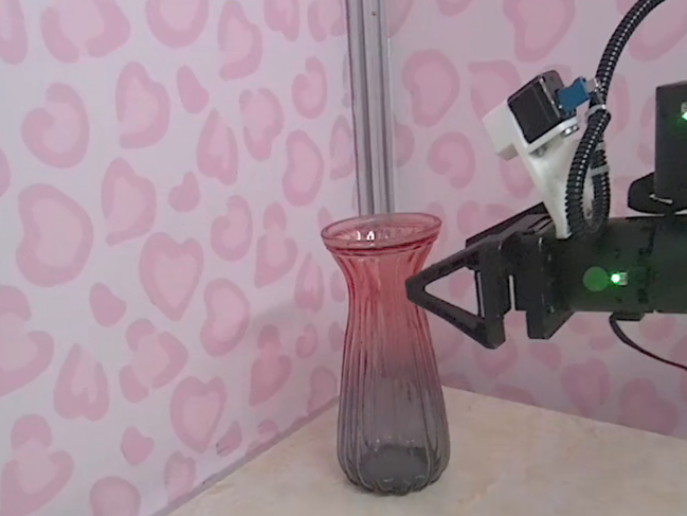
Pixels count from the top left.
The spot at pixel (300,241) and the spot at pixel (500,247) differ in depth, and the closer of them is the spot at pixel (500,247).
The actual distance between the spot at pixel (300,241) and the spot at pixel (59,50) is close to 31.0 centimetres.
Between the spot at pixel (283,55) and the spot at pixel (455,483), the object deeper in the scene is the spot at pixel (283,55).
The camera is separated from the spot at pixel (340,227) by 61.4 centimetres.
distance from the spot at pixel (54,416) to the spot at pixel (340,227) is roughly 27.8 centimetres
